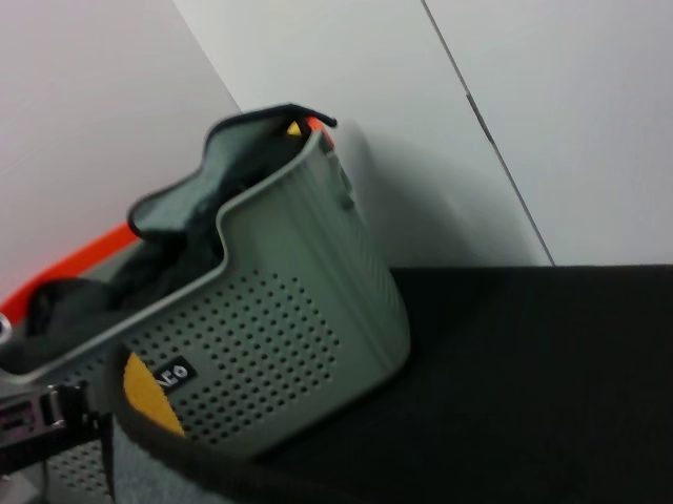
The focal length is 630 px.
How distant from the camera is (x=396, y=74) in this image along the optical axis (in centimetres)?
58.1

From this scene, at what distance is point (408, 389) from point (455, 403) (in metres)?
0.054

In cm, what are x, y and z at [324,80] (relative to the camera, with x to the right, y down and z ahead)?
(-2.0, -18.4, 67.4)

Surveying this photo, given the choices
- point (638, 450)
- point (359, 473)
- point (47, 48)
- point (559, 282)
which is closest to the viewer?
point (638, 450)

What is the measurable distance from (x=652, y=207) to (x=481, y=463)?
0.222 m

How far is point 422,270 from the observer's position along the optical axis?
69.3cm

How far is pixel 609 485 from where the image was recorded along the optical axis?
0.345 meters

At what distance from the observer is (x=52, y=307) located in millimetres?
684

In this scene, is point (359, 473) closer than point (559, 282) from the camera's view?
Yes

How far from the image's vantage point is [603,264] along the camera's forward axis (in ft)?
1.738

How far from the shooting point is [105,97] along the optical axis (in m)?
0.763

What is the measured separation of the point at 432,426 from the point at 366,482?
0.061 metres

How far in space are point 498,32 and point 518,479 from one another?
0.311 meters

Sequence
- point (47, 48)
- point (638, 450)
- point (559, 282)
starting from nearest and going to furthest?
point (638, 450) < point (559, 282) < point (47, 48)

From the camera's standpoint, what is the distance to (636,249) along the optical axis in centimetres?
49.5

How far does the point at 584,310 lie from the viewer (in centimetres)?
48.5

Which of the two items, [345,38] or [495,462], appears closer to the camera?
[495,462]

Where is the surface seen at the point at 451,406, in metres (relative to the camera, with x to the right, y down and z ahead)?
(0.079, 0.112, 0.467)

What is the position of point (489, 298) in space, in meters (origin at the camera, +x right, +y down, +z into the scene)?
(0.130, 0.040, 0.570)

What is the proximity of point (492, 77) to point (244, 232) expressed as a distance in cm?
22.7

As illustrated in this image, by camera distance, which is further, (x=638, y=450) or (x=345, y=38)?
(x=345, y=38)

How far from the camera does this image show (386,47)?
0.572 meters

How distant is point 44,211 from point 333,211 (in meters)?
0.403
